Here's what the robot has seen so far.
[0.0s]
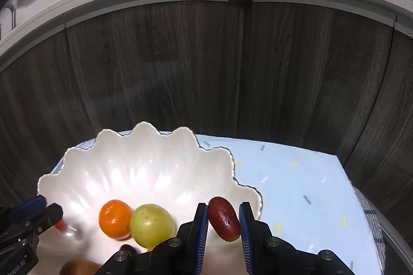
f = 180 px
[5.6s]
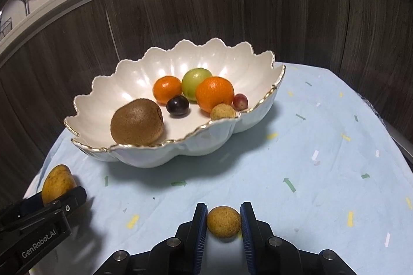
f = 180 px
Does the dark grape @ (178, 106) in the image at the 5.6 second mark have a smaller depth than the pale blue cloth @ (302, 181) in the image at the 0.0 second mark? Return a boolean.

True

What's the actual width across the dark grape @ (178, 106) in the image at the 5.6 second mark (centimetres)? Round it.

3

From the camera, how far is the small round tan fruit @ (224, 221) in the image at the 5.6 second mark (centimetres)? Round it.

11

